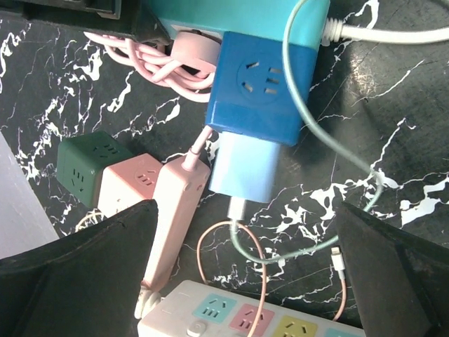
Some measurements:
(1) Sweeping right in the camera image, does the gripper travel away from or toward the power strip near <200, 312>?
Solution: Away from.
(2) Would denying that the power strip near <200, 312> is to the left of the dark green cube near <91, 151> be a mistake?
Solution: No.
